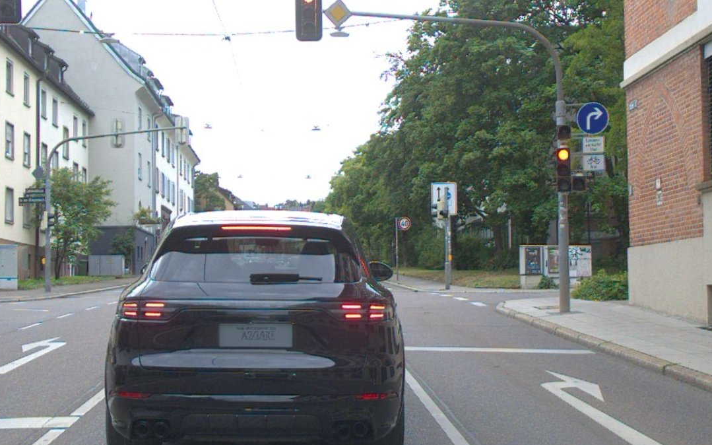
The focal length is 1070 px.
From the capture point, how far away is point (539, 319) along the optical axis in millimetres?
19212

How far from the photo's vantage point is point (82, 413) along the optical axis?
907 centimetres

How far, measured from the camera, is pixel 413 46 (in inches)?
1859

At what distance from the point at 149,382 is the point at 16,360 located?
25.3 ft

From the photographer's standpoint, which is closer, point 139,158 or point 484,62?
point 484,62

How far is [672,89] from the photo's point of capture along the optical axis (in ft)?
62.1

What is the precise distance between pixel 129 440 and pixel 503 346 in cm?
936

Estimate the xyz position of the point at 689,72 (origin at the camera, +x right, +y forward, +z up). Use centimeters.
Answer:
(561, 1809, 239)

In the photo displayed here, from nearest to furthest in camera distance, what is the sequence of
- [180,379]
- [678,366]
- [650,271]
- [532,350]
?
[180,379], [678,366], [532,350], [650,271]

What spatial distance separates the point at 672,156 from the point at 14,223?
37949 mm

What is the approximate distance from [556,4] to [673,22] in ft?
94.9

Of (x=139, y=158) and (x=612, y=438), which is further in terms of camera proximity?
(x=139, y=158)

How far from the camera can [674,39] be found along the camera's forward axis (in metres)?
18.7

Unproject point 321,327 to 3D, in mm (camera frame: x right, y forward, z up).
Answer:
(-213, 6543, -616)

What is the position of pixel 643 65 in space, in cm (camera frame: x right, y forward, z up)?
(544, 2033, 283)

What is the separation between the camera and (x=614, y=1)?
26451 mm

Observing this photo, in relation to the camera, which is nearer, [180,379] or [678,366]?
[180,379]

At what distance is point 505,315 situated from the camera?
70.4 feet

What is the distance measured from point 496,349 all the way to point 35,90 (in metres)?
44.6

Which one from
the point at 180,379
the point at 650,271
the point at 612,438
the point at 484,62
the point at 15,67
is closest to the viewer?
the point at 180,379

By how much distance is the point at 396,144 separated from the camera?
5727 cm

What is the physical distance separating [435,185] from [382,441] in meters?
36.6

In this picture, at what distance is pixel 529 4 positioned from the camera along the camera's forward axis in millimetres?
44470
